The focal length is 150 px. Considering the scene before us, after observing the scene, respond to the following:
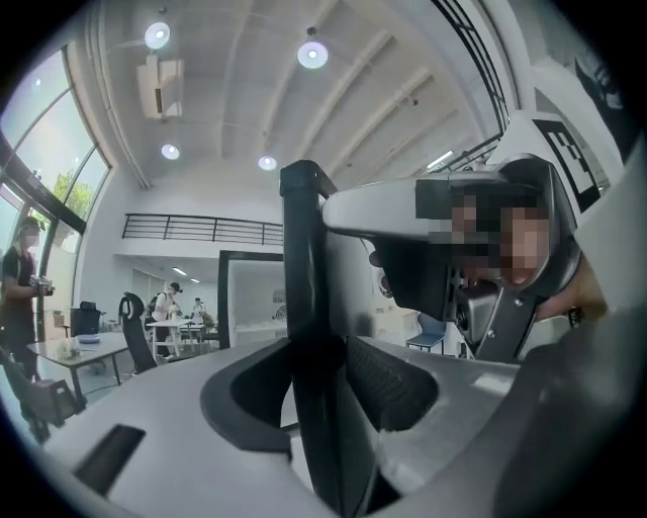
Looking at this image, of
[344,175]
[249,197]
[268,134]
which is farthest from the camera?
[344,175]

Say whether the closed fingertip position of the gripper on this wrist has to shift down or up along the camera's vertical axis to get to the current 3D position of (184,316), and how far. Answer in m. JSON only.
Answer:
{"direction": "down", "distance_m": 2.576}

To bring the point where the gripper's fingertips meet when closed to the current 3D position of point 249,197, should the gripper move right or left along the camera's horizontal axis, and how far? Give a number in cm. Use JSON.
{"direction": "left", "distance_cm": 265.9}

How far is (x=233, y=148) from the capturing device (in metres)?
4.284

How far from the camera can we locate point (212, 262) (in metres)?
4.249

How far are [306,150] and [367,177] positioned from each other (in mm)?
3154

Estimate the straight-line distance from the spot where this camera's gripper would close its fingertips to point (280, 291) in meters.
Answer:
0.495

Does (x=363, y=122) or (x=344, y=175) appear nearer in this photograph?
(x=363, y=122)

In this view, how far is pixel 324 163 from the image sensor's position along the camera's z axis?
230.60 inches

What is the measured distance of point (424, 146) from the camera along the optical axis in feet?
15.442

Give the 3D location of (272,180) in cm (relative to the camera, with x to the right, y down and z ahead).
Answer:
(-202.0, -320.9, 555.5)

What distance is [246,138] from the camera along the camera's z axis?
13.357 ft

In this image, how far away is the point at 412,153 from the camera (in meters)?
5.124

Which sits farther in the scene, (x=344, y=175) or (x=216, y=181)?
(x=344, y=175)

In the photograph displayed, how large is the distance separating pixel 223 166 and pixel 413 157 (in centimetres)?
769.7

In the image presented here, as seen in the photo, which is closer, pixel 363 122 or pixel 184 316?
pixel 363 122

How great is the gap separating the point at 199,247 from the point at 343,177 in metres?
6.362

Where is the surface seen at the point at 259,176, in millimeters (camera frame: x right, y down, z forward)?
(-2485, -3291, 5290)

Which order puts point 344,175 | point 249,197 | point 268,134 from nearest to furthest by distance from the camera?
point 268,134 → point 249,197 → point 344,175

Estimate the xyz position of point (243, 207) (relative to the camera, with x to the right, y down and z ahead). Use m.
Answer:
(-2.757, -1.827, 4.790)

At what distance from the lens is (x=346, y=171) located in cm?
621.2

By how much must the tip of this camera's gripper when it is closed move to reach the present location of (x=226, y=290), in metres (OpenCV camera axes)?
(-0.221, 0.014, 0.194)

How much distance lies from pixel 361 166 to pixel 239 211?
17.336ft

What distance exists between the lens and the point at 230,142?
403.1 cm

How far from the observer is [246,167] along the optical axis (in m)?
5.046

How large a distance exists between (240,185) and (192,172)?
1.848m

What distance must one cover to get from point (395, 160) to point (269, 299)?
7.522 meters
